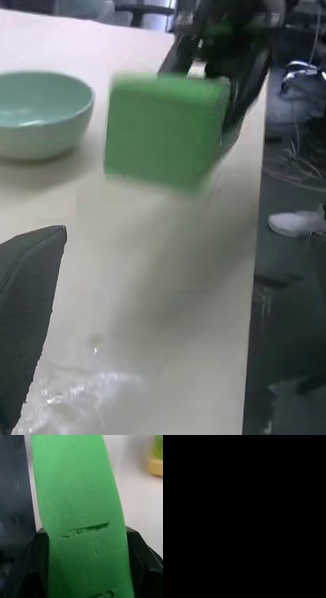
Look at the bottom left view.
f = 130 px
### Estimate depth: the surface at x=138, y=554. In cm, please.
Roughly 6.3 cm.

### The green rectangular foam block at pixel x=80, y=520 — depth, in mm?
Roughly 67 mm.

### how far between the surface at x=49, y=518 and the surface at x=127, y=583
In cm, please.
Roughly 5.1 cm.

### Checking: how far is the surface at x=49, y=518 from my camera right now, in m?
Roughly 0.070 m.

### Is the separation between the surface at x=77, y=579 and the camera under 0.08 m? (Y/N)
Y.

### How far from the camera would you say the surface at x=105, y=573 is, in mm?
Roughly 65 mm.

